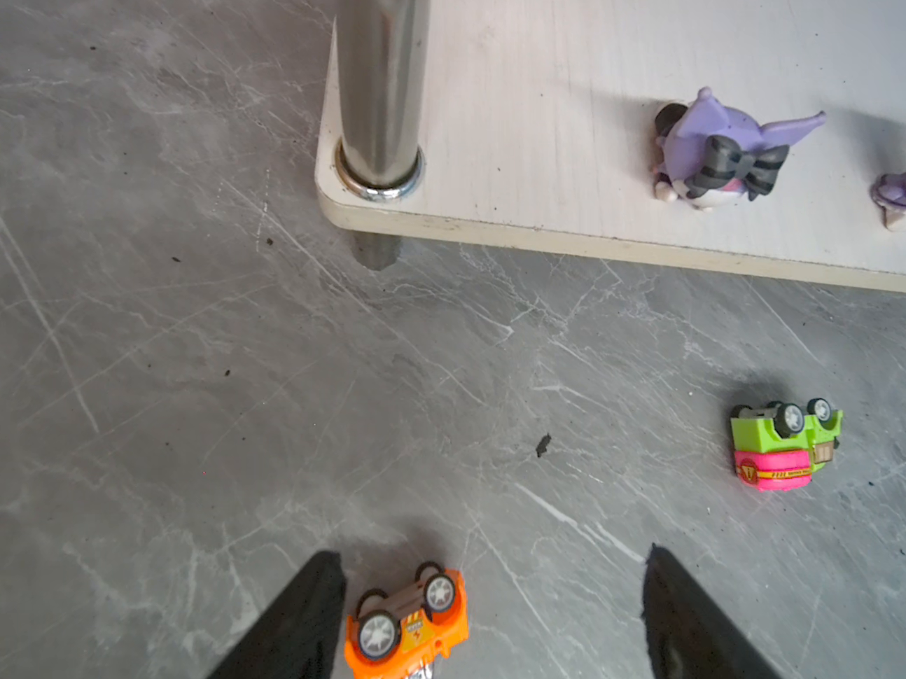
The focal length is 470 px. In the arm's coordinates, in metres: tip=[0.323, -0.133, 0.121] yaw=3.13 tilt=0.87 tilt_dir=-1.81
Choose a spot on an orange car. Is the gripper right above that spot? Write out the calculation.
Orange car: at (409, 626)
Spot straight below the gripper: (419, 541)
Offset right in the picture: about -0.006 m
Offset up in the picture: about -0.022 m
Picture right, in the arm's axes = (cos(yaw), sin(yaw)) = (cos(3.13), sin(3.13)) = (-1.000, 0.012)
Picture up, in the arm's axes = (-sin(yaw), cos(yaw)) = (-0.012, -1.000)
Move = offset right * picture right + offset up * picture up = -0.006 * (-1.000, 0.012) + (-0.022) * (-0.012, -1.000) = (0.006, 0.022) m
Goal = tip + move = (0.323, -0.133) + (0.006, 0.022) = (0.329, -0.111) m
Distance to move = sqrt(0.006^2 + 0.022^2) = 0.023 m
Lined up (within 0.02 m)? 0.023 >= 0.02, so no
